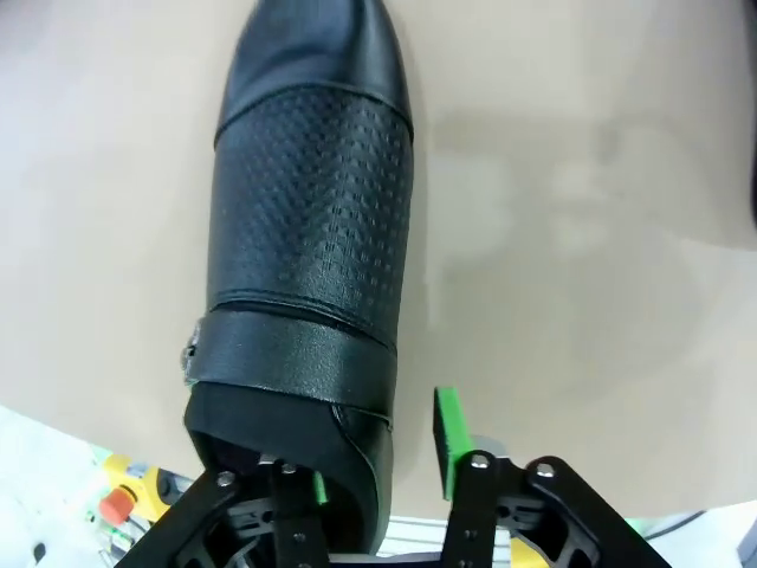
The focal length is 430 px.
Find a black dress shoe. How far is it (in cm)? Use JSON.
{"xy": [292, 366], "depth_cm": 11.8}
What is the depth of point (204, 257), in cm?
21.1
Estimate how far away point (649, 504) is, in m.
0.212
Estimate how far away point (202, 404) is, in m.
0.116
